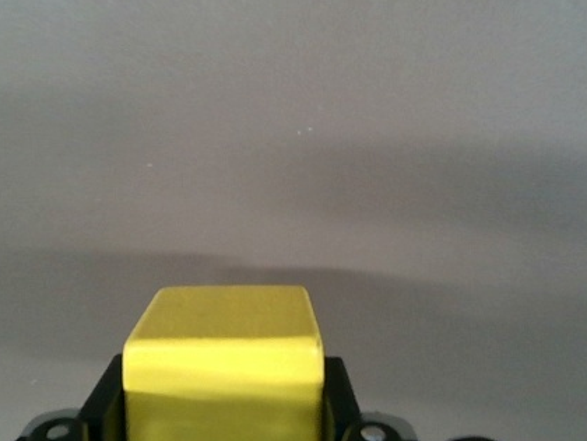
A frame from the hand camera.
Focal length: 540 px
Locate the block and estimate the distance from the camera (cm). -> (222, 406), 13.4cm
